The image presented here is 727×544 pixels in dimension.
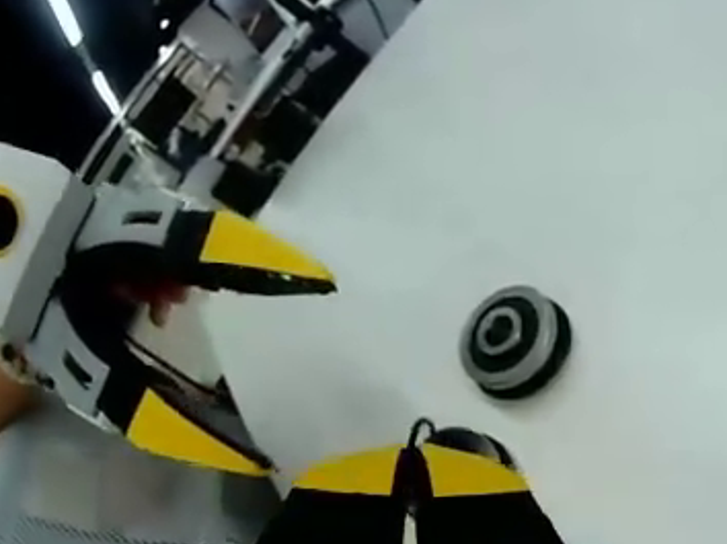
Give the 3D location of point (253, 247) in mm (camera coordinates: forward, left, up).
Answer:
(141, 36, 8)

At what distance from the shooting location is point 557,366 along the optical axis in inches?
5.67

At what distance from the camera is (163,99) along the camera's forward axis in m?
3.171

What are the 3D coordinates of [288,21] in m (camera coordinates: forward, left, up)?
(0.597, 0.129, 0.391)

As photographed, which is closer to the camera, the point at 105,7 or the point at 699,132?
the point at 699,132

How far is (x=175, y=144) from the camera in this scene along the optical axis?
3580 mm

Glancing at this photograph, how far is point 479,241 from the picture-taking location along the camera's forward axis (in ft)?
0.736

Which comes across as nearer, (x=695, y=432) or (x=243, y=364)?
(x=695, y=432)

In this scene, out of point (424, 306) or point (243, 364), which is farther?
point (243, 364)

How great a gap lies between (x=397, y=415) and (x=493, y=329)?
2.88 inches

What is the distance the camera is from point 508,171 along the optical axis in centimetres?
23.4

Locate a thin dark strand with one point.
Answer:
[417,432]

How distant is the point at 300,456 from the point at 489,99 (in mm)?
279

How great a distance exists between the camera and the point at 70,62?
125.76 inches

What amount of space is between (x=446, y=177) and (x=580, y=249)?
0.131 meters

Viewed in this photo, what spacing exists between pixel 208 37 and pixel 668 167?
5658mm

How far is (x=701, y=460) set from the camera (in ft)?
0.299

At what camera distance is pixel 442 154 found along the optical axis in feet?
0.993
